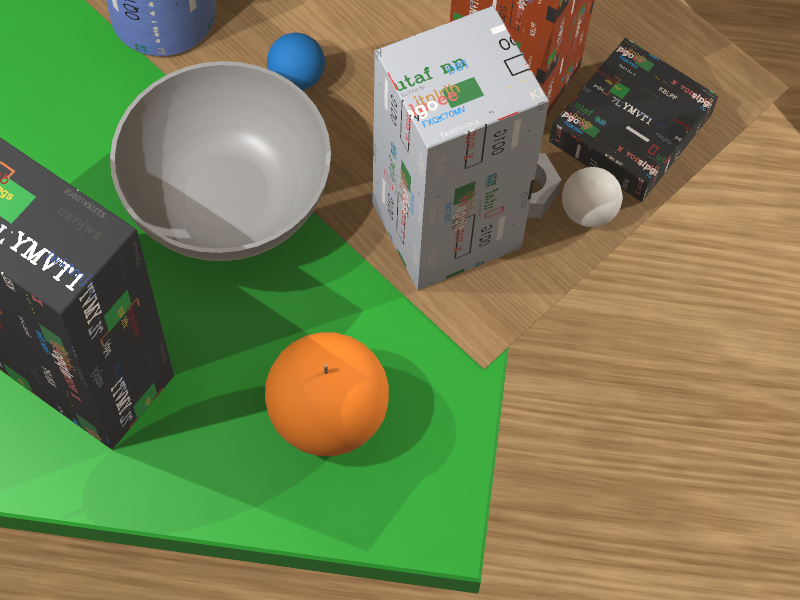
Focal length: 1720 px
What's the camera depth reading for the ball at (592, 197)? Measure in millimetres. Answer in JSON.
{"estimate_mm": 1116}
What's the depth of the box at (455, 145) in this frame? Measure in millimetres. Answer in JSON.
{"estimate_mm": 970}
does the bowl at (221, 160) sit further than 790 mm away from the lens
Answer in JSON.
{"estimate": true}
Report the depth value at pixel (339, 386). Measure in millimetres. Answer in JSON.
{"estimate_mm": 1023}
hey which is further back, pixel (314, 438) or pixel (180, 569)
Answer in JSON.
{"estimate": "pixel (180, 569)"}
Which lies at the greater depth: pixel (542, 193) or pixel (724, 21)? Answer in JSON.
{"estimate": "pixel (724, 21)"}
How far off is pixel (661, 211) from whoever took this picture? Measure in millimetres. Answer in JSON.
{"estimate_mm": 2029}
